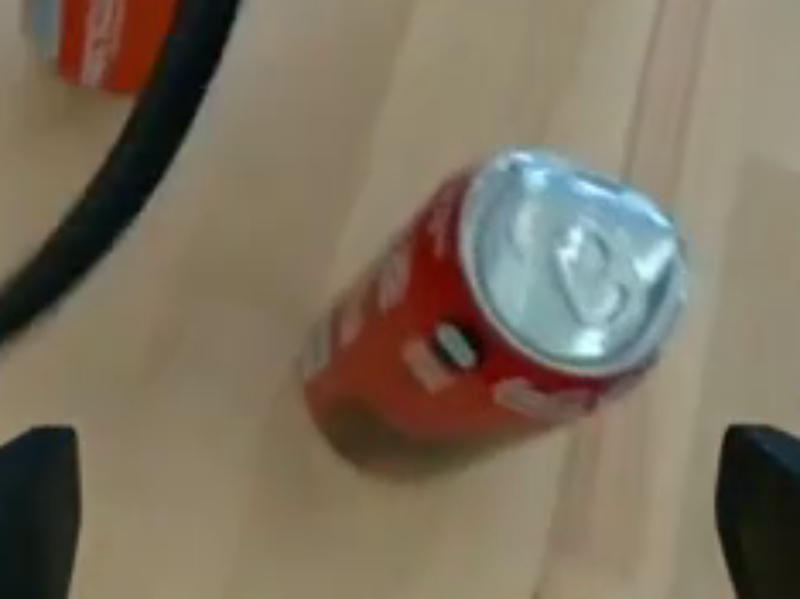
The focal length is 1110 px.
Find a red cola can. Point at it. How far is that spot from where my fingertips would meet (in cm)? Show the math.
Where the fingertips would meet: at (390, 472), depth ≈ 11.0 cm
Red cola can: at (500, 323), depth ≈ 24.3 cm
Forward = object depth − fingertip depth = 24.3 − 11.0 = 13.3 cm
Right of the fingertips ≈ 3.7 cm
Down from the fingertips ≈ -0.9 cm
Straight-line distance = √(forward² + right² + down²) = √(13.3² + 3.7² + (-0.9)²) = 13.8 cm
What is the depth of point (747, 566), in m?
0.099
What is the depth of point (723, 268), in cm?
41.7
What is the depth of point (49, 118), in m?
0.366
